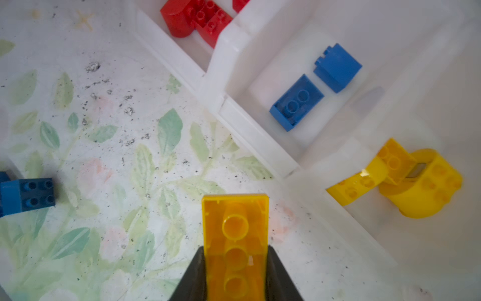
If an outpainting tool extended the scene outward past the blue brick at (338, 68), away from the yellow lego at (236, 214), which border would grow, left or right? right
From the camera's view, a person staring at the yellow lego at (236, 214) hears 'look at the blue brick at (338, 68)'. Which way do they turn, left or right? right
